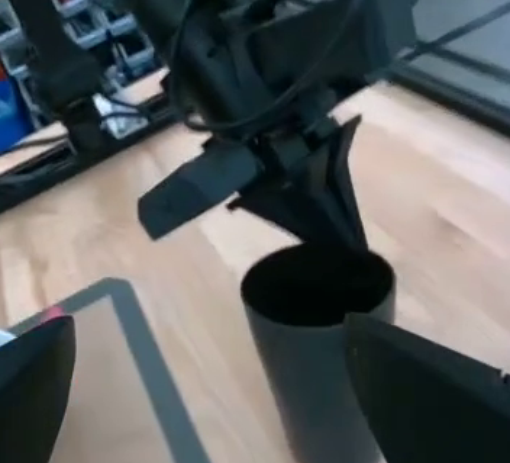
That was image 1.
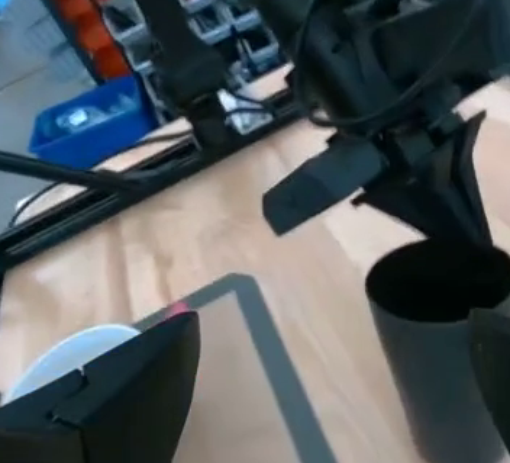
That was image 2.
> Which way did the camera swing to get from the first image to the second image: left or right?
left
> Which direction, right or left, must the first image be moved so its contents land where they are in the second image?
right
